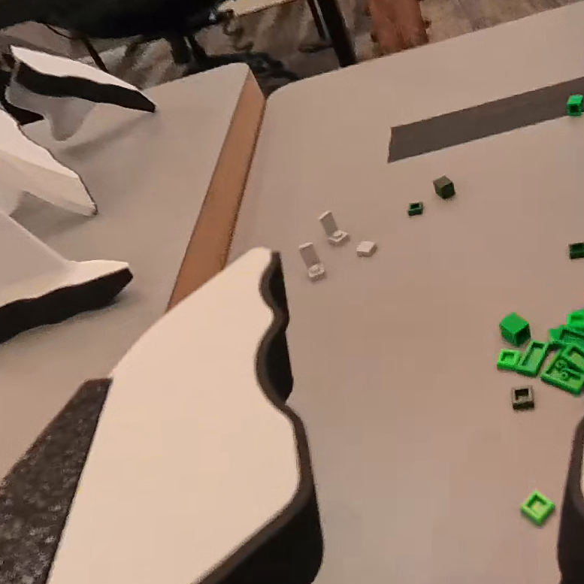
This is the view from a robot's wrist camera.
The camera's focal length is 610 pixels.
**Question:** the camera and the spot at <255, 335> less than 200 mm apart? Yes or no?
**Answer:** Yes

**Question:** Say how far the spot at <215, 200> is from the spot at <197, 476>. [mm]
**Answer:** 302 mm

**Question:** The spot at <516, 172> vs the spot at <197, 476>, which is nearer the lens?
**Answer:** The spot at <197, 476>

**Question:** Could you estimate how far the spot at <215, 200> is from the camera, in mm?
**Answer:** 371 mm

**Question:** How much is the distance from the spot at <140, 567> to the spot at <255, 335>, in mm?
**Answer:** 41 mm

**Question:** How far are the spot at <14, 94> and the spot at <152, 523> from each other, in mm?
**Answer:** 451 mm

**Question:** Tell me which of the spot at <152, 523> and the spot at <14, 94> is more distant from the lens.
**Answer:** The spot at <14, 94>

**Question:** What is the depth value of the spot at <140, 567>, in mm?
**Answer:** 70 mm

